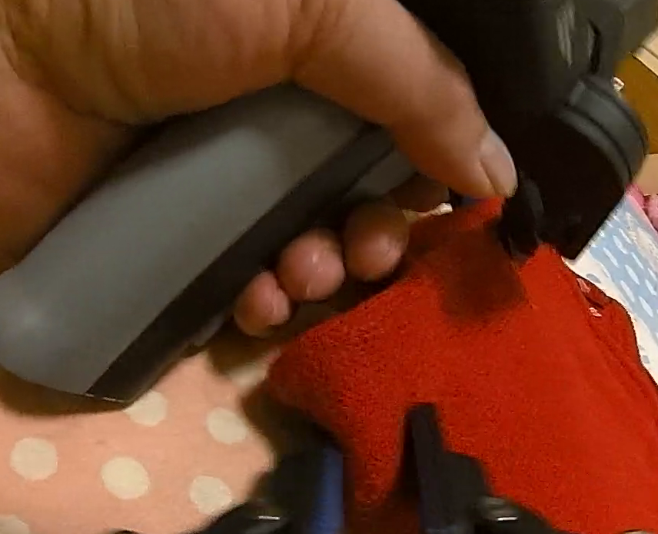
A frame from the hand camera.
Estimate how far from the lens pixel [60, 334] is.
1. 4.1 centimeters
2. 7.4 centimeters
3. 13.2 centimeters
2
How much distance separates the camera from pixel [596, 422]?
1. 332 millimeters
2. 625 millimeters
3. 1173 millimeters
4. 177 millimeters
4
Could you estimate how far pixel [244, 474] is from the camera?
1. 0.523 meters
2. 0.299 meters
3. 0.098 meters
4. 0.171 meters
3
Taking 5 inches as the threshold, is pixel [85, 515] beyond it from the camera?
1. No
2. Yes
1
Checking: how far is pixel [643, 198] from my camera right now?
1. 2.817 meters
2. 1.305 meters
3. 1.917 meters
2
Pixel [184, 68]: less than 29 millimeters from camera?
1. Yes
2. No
2
